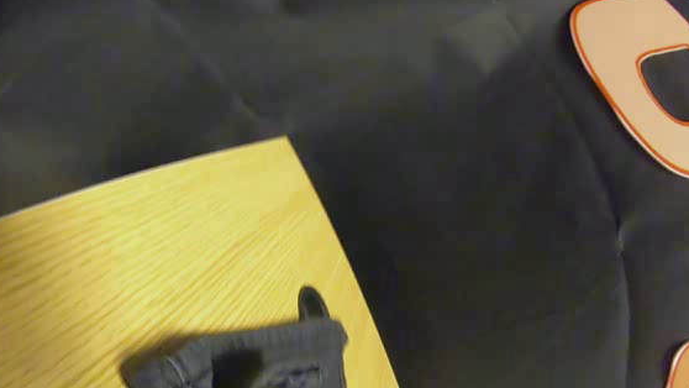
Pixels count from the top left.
The camera depth at the point at (210, 314) is 17.4 cm.
When the point at (179, 303) and the point at (358, 260) are compared by distance to the camera, the closer is the point at (179, 303).
The camera depth at the point at (275, 98) is 51.4 cm.
